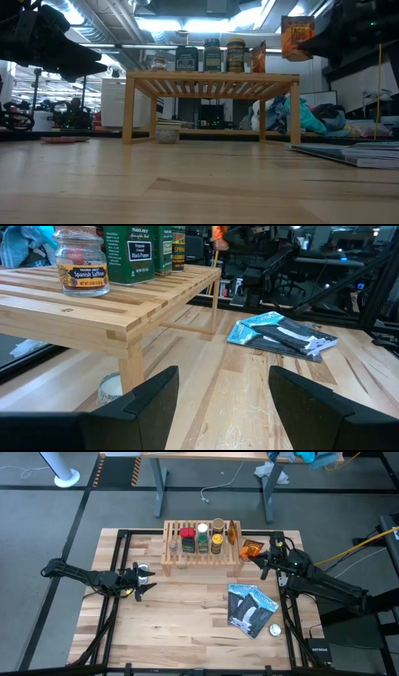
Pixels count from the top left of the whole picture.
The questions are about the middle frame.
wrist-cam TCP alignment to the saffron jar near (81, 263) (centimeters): left 11.5; up 5.9
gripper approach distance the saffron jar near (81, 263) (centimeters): 9.0
